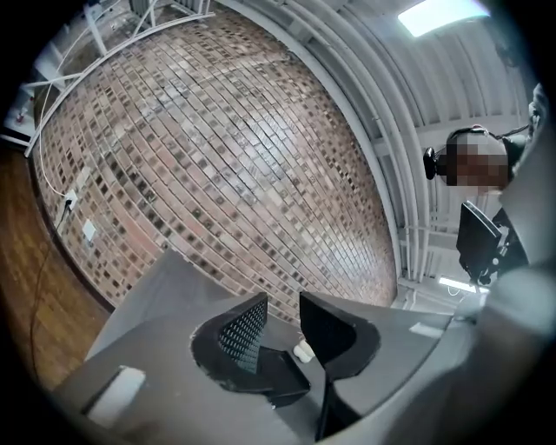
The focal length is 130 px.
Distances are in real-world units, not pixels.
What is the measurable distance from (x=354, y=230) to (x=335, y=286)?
0.56 metres

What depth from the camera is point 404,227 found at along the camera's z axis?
1.88m

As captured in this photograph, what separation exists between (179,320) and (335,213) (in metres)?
1.08

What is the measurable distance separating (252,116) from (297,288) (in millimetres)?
1185

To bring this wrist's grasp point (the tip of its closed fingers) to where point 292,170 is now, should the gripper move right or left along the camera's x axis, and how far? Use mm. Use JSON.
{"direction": "right", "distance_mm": 58}

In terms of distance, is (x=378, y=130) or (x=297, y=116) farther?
(x=378, y=130)

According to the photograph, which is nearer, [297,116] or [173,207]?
[173,207]

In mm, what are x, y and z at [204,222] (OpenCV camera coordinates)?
(-388, -11, 603)

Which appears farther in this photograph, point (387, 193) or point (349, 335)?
point (387, 193)

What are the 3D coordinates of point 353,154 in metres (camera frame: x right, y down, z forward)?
(0.664, -0.654, 1.050)

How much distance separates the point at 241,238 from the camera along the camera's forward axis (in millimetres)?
696

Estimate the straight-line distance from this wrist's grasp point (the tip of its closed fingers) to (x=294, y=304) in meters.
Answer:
0.99

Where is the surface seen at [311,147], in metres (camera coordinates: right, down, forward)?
(0.209, -0.545, 0.838)

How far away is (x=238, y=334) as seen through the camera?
0.204ft

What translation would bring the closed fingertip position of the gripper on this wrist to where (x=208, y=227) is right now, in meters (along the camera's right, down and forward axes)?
(-0.378, -0.038, 0.505)

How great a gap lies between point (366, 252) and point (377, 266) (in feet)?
1.61

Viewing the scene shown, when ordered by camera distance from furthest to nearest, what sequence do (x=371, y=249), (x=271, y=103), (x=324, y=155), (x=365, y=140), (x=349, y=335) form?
(x=371, y=249)
(x=365, y=140)
(x=324, y=155)
(x=271, y=103)
(x=349, y=335)

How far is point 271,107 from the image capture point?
676mm

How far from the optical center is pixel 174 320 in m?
0.20

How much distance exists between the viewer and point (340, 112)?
95.1 cm

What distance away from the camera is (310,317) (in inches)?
3.26

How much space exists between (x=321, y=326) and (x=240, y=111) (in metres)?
0.93

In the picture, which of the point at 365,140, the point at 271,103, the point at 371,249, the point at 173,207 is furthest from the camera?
the point at 371,249

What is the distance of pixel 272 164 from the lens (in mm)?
730

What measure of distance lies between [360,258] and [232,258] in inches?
49.40

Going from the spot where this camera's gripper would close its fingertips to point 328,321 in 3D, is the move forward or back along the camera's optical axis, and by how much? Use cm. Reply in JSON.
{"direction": "back", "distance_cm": 4.5}

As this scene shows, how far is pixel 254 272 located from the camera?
750 mm
